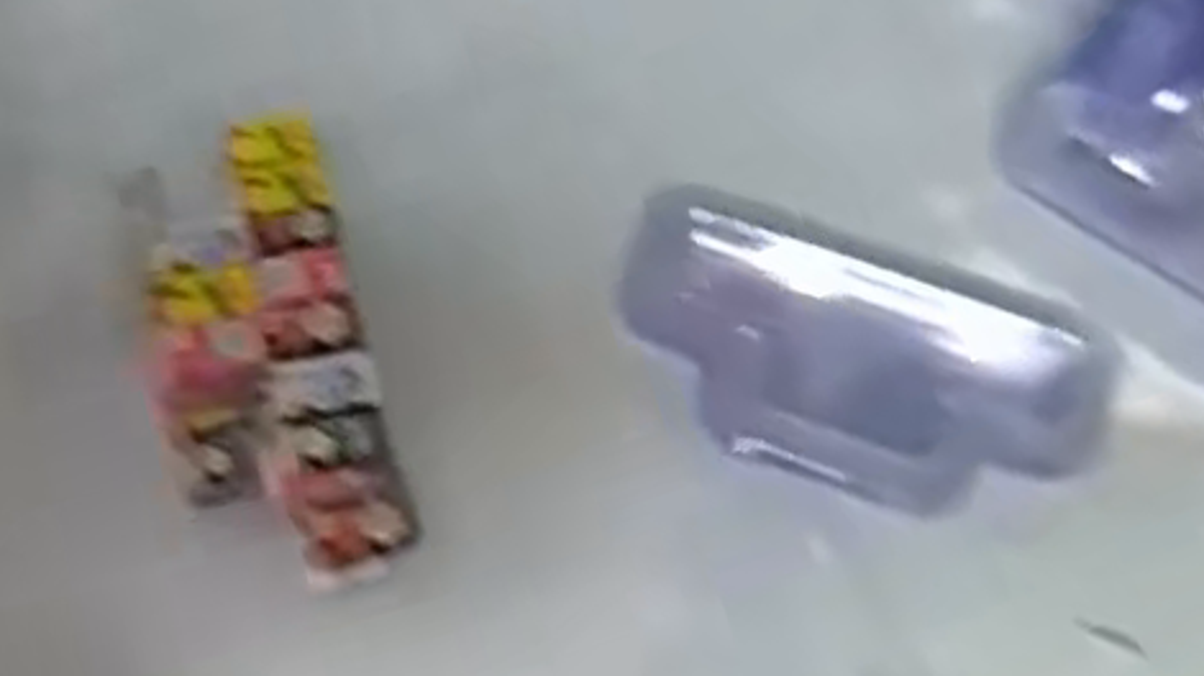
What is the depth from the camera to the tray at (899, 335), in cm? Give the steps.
Edge pixels: (618, 292), (1103, 449)
Real size across the line of sight ~ 14.8 cm
Size in pixels = sqrt((1103 - 618)**2 + (449 - 292)**2) = 510 px
Focal length ~ 1690 px
Distance from the camera = focal length * real size / size in pixels = 1690 * 14.8 / 510 = 49.0 cm
